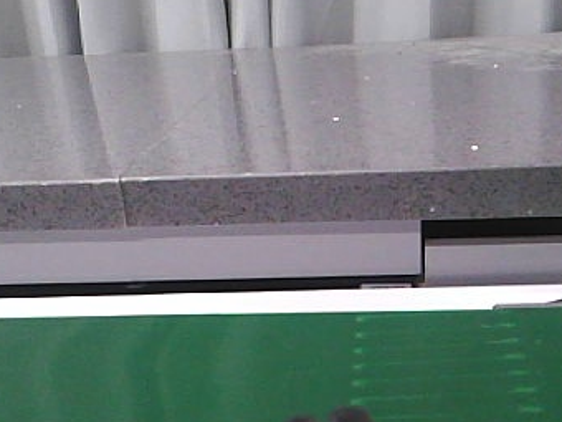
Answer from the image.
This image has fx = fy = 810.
What depth would a depth sensor at the camera report for the green conveyor belt at <207, 379> in centimetres? Digits only. 38
Ranking the spot at <109, 254> and the spot at <134, 48> by distance from the camera, which comes out farther? spot at <134, 48>
What distance separates the spot at <513, 402> from the camera in centimetres? Digits only. 34
Looking at this photo, what's the depth of the spot at <58, 345> in centimetres? Digits only. 42
